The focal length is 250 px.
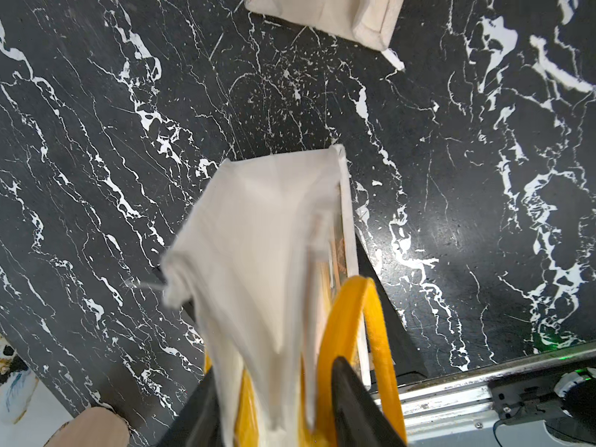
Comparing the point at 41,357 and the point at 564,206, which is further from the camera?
the point at 41,357

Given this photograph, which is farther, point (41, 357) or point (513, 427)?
point (41, 357)

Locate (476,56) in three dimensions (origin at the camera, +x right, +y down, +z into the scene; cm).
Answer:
(16.9, -14.8, 25.2)

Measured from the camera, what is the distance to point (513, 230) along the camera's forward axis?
29.6cm

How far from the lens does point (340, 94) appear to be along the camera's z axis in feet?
0.884

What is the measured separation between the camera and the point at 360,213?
0.305 meters

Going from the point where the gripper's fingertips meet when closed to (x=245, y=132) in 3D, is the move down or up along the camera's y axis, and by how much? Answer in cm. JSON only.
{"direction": "up", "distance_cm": 15.0}

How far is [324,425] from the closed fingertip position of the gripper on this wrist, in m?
0.022

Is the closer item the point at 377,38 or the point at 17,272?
the point at 377,38

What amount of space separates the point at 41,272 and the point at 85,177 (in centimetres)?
19.2

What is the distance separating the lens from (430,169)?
284 millimetres

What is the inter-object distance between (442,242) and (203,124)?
309 mm

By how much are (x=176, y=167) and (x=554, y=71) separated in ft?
1.314

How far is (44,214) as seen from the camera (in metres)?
0.345

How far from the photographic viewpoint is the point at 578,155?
27.0 cm

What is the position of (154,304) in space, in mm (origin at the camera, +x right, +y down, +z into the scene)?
(-224, 118, 374)

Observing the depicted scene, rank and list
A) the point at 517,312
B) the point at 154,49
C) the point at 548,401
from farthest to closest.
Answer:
the point at 548,401 > the point at 517,312 > the point at 154,49

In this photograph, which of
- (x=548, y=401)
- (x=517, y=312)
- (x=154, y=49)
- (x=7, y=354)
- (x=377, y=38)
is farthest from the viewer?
(x=7, y=354)

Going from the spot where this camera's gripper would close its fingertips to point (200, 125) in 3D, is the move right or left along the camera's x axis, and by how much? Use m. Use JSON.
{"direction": "left", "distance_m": 0.110}

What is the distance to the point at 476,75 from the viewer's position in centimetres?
25.6

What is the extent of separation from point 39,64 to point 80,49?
6.2cm

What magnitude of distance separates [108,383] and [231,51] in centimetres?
55.9

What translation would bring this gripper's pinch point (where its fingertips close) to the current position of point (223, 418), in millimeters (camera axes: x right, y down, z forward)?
(-14, -3, -30)

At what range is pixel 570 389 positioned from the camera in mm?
331

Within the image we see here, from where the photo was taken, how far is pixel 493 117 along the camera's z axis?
265 millimetres

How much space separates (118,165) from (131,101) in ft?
0.260

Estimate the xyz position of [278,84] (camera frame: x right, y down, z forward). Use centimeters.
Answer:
(-2.2, -13.9, 27.1)
